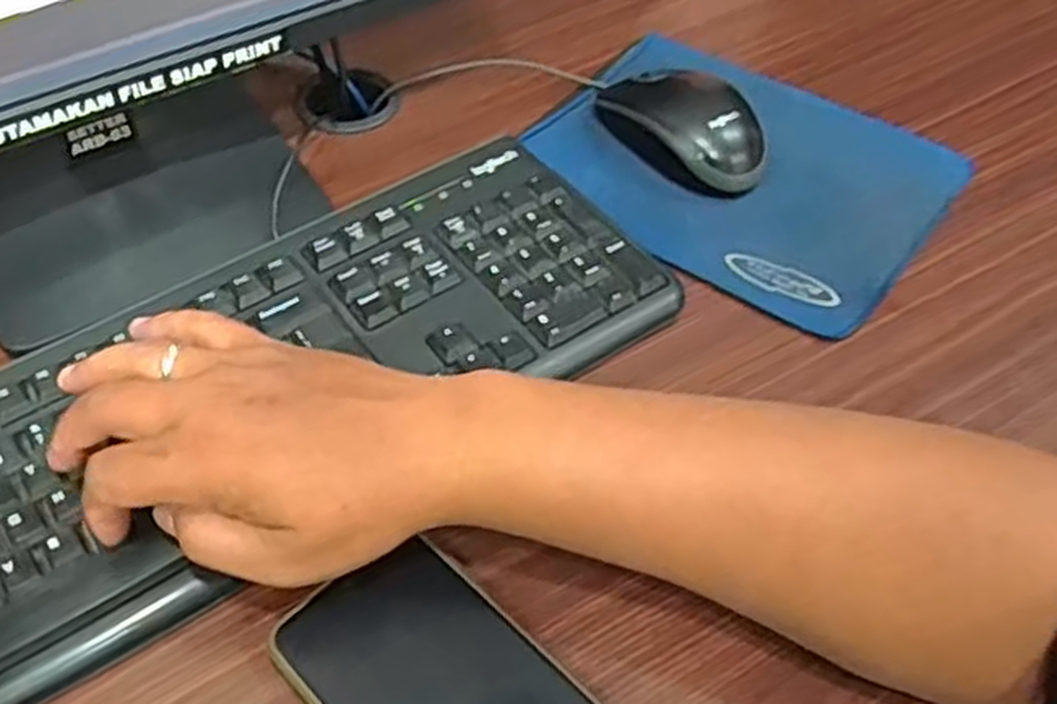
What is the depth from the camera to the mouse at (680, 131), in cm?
52.9
